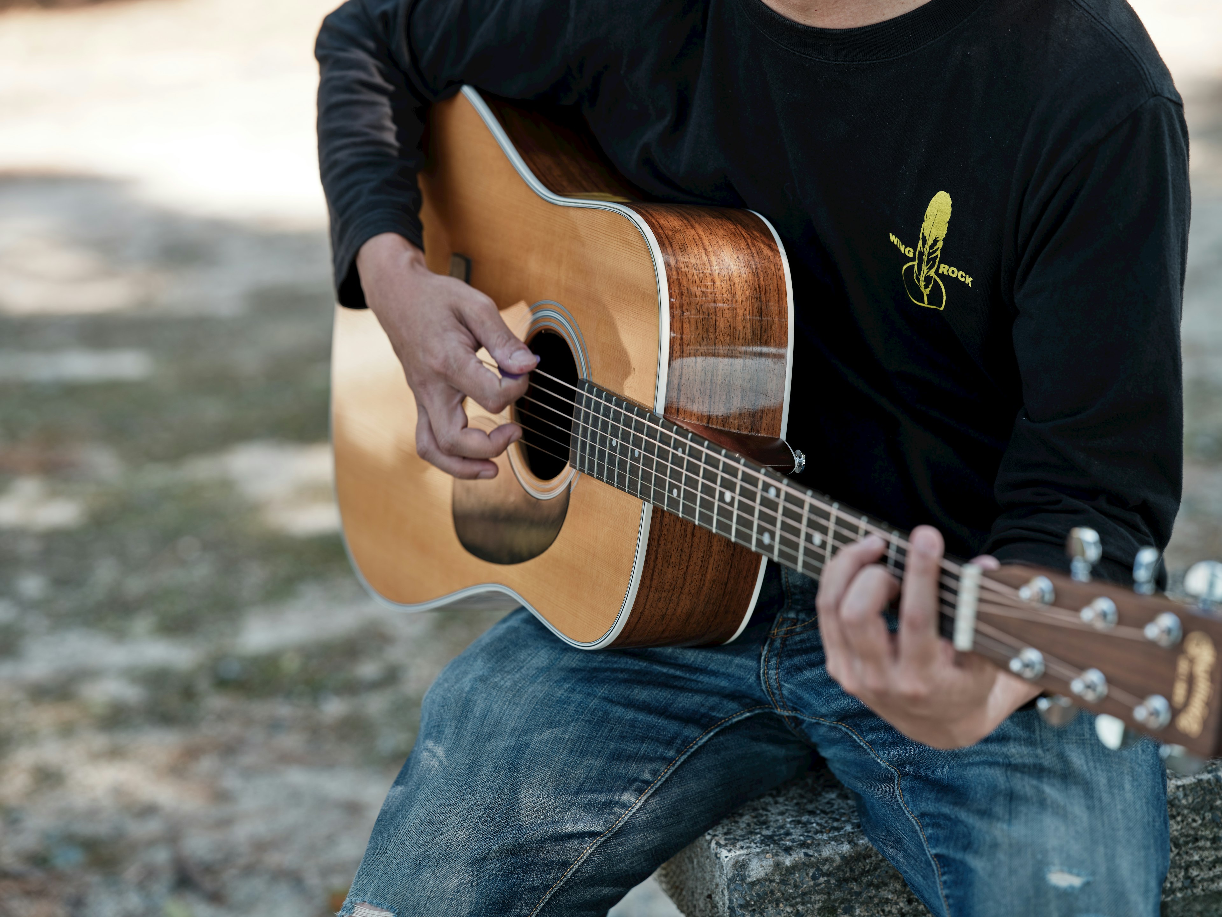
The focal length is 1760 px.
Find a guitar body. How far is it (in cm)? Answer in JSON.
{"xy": [621, 337], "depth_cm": 102.0}
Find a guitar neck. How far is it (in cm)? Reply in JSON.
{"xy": [724, 490], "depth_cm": 91.7}
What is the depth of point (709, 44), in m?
1.070
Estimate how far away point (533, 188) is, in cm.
113.5
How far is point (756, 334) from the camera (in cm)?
99.4
